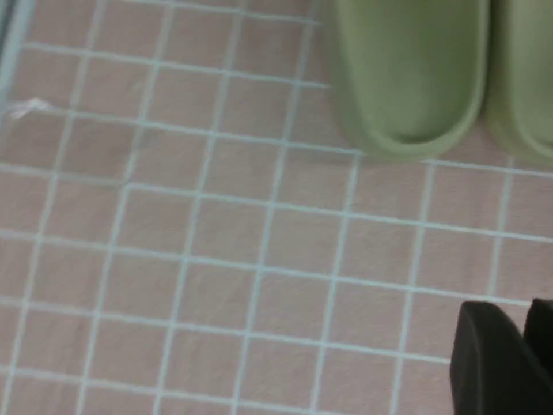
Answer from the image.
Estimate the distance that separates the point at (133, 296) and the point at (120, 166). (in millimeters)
85
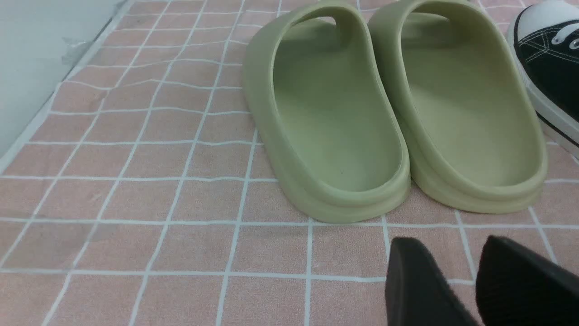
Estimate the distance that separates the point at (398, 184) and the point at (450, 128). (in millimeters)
78
